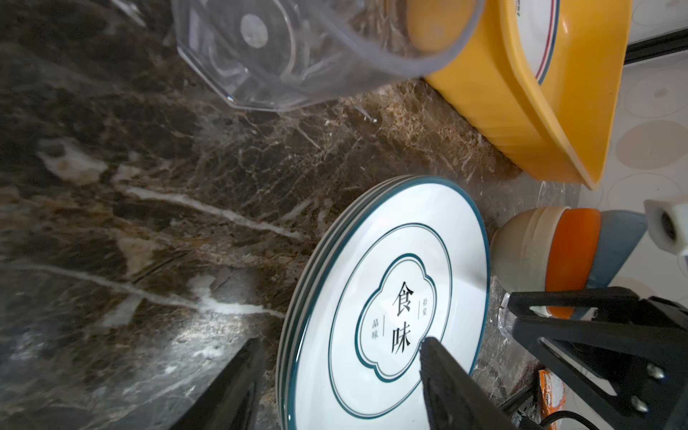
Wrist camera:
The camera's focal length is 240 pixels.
Q1. On which side should I place a label so it sits over the marble at (173, 200), left or right?
A1. left

Q2. A hand reaching in from which edge of the photo is more likely to knock the marble at (173, 200), left or right?
A2. left

